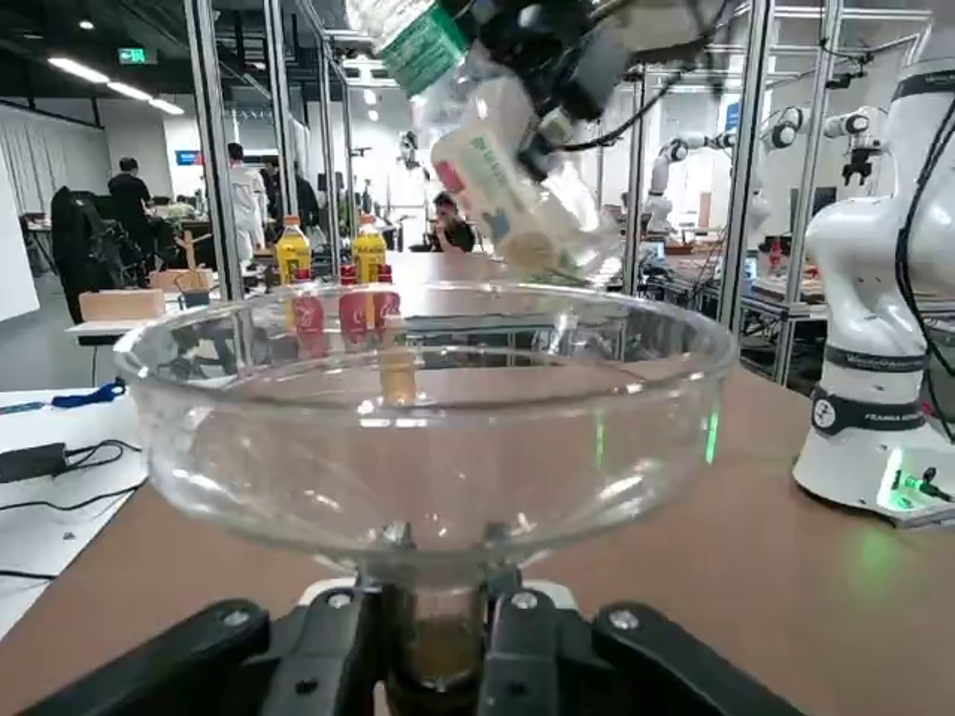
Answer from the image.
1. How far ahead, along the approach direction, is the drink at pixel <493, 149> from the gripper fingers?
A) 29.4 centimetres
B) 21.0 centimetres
B)
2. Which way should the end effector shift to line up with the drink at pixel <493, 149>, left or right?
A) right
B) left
A)
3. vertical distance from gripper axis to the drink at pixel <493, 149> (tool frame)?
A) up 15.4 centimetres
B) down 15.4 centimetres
A)
